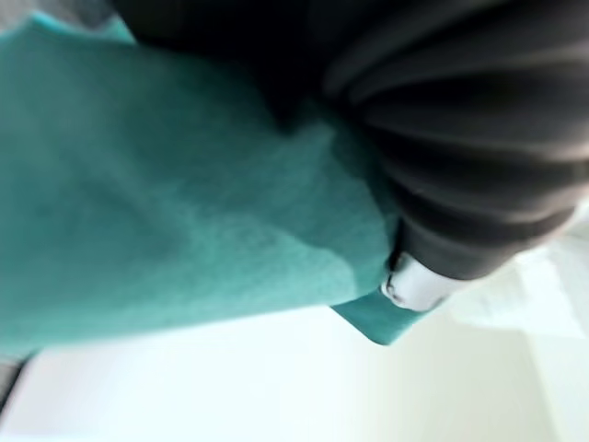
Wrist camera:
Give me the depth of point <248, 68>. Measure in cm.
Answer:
6.2 centimetres.
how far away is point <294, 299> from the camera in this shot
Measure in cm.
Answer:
8.2 centimetres.
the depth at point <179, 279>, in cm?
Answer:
6.3 centimetres.
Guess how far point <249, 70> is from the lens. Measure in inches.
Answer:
2.4 inches.
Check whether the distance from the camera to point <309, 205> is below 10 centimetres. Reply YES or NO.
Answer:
YES.
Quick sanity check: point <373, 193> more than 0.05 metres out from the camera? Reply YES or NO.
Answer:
YES.
